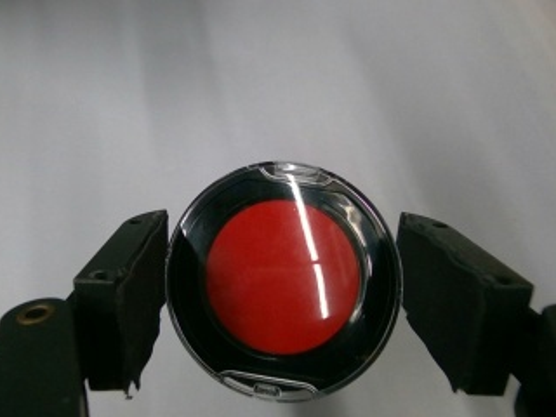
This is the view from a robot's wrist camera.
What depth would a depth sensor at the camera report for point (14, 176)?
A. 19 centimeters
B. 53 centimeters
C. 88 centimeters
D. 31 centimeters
A
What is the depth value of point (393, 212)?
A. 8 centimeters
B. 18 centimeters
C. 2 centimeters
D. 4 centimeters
B
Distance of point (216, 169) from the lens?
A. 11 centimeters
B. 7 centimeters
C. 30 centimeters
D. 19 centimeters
D
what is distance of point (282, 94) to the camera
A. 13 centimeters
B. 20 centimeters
B
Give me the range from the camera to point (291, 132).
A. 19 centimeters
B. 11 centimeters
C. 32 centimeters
A
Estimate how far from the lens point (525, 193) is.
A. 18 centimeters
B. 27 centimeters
A
